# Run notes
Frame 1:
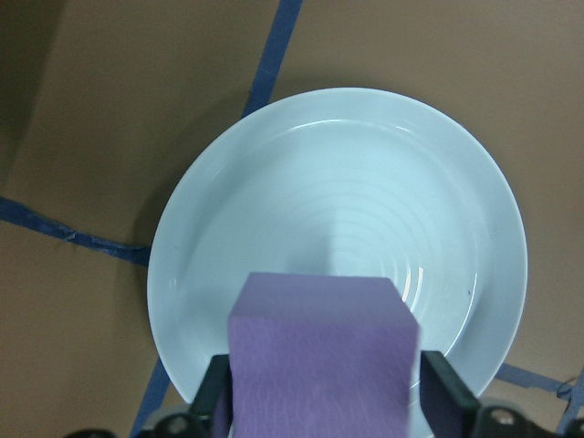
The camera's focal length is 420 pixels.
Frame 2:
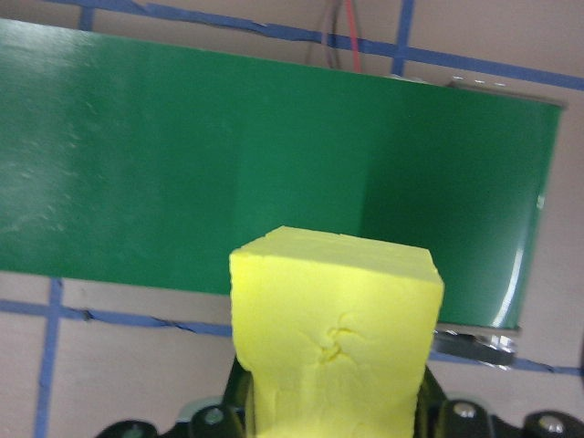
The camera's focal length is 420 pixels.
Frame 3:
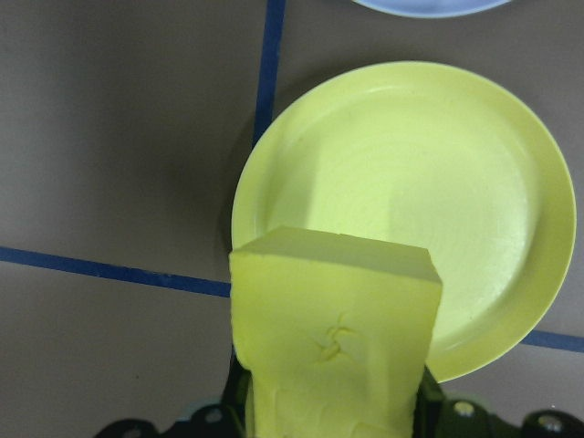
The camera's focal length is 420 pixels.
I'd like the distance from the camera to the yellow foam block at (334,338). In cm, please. 12.5 cm
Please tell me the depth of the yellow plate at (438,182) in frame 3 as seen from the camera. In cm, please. 23.4 cm
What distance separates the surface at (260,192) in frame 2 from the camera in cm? 26.5 cm
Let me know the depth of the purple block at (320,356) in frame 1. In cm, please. 13.4 cm
